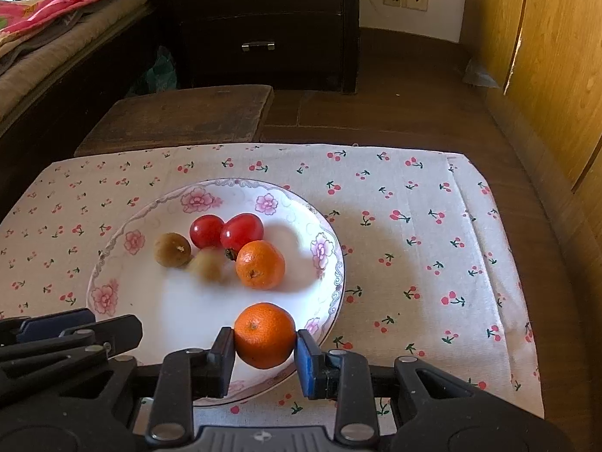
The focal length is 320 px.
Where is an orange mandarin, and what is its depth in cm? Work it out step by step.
Location: (260, 263)
Edge pixels: (235, 265), (285, 265)
Size in the image = 285 - 235 = 50 px
True size ~ 3.4 cm
Distance = focal length * true size / size in the image = 320 * 3.4 / 50 = 21.8 cm
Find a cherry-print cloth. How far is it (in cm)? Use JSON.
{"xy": [432, 242], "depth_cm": 24.3}
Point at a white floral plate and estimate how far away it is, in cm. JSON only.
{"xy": [120, 272], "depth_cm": 24.2}
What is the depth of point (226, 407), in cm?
19.1
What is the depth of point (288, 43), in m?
0.75
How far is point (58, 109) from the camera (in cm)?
45.4
